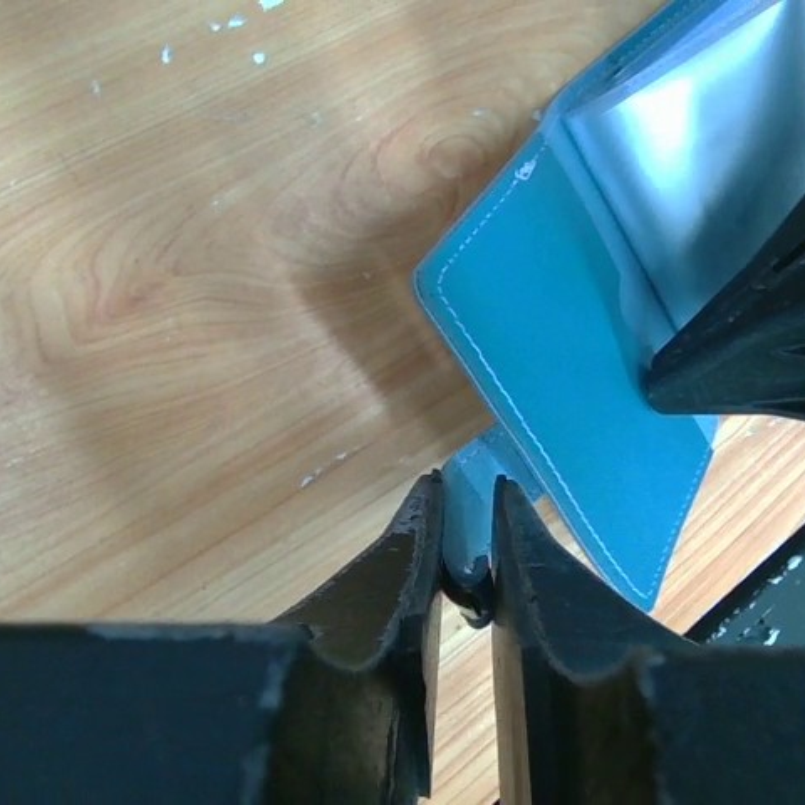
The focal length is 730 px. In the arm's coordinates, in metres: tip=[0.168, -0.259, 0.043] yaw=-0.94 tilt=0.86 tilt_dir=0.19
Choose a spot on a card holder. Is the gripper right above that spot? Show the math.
Card holder: pixel (680, 150)
Going straight down, the gripper lands at: (408, 462)
Gap right in the image ≈ 0.058 m
Gap up in the image ≈ 0.076 m
Image right, in the arm's axes = (cos(yaw), sin(yaw)) = (cos(-0.94), sin(-0.94)) = (0.590, -0.808)
Image up, in the arm's axes = (-sin(yaw), cos(yaw)) = (0.808, 0.590)
Move = gap right × image right + gap up × image up = 0.058 × (0.590, -0.808) + 0.076 × (0.808, 0.590) = (0.096, -0.002) m
Goal = tip + move = (0.168, -0.259) + (0.096, -0.002) = (0.264, -0.261) m
Distance to move = √(0.096² + (-0.002)²) = 0.096 m
Lined up (within 0.02 m)? 0.096 ≥ 0.02, so no
